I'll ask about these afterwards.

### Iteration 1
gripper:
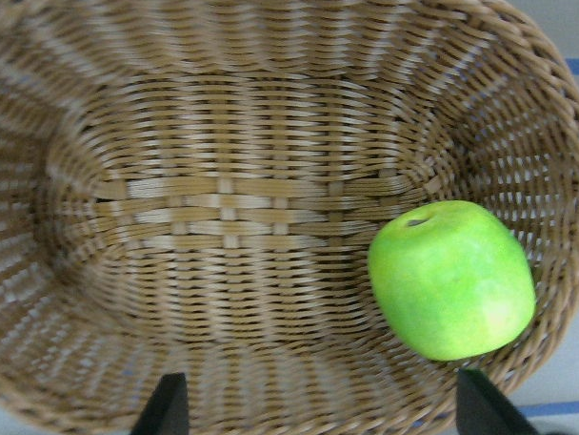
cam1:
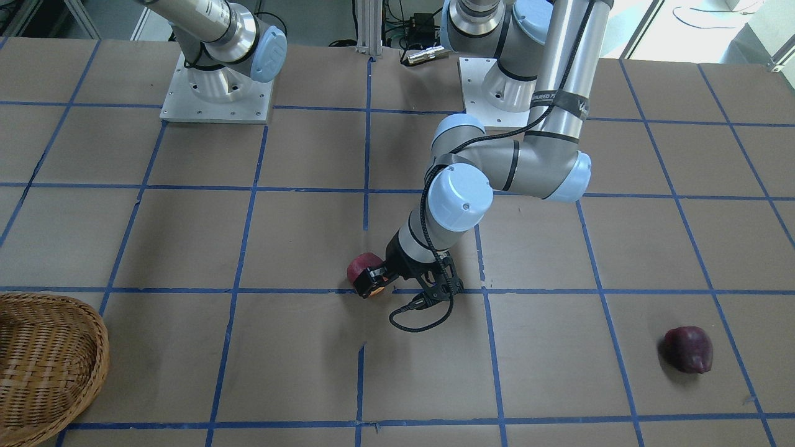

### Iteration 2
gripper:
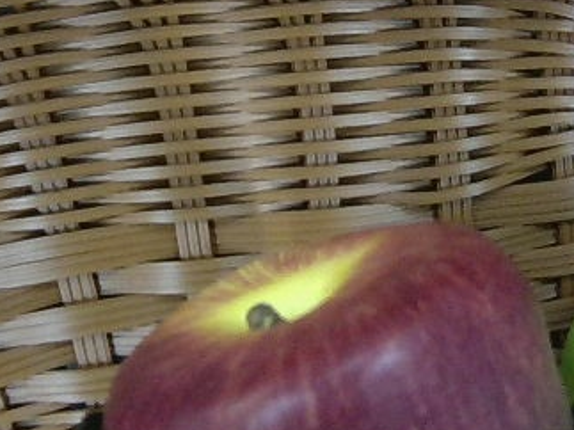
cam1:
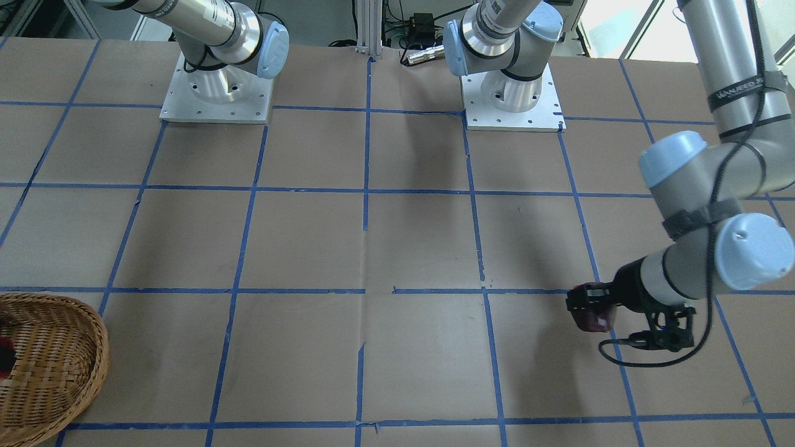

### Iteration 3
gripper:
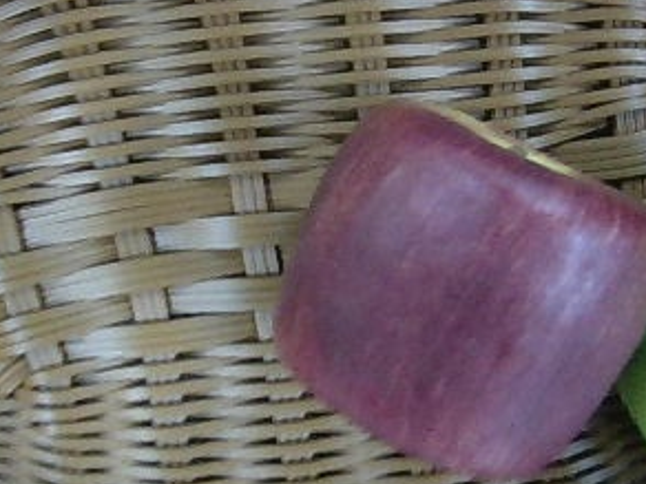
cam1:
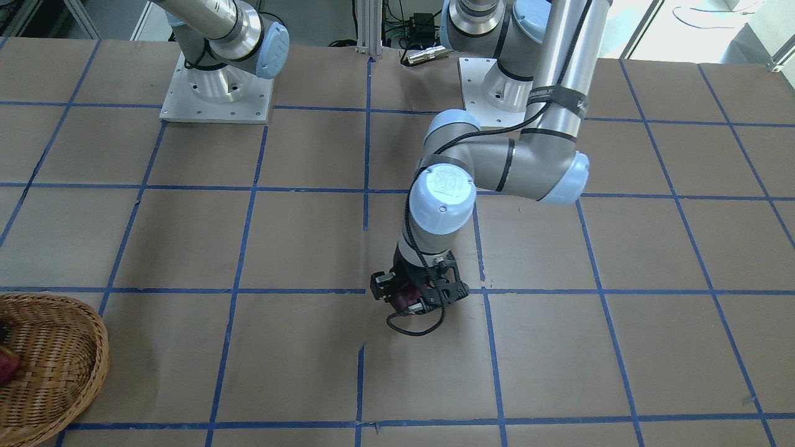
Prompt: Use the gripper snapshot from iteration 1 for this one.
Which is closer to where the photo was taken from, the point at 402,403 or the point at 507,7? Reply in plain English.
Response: Between the point at 402,403 and the point at 507,7, the lens is nearest to the point at 507,7.

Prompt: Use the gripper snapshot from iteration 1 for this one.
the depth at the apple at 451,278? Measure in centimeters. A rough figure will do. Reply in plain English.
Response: The depth at the apple at 451,278 is 21 centimeters.

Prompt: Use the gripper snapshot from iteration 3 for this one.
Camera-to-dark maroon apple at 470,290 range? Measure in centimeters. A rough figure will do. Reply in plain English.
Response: The depth at the dark maroon apple at 470,290 is 19 centimeters.

